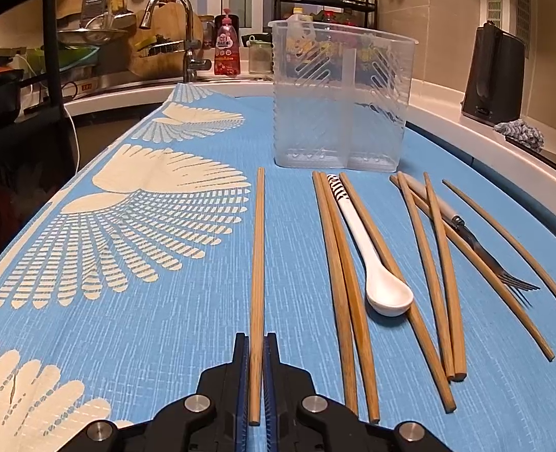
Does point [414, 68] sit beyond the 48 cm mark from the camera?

Yes

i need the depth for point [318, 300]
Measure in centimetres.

About 15.2 cm.

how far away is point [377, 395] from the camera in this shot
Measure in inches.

About 4.1 in.

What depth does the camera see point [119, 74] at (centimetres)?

Roughly 109.0 cm.

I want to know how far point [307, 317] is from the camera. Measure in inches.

5.6 in, roughly.

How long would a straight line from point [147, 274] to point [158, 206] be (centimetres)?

approx 8.2 cm

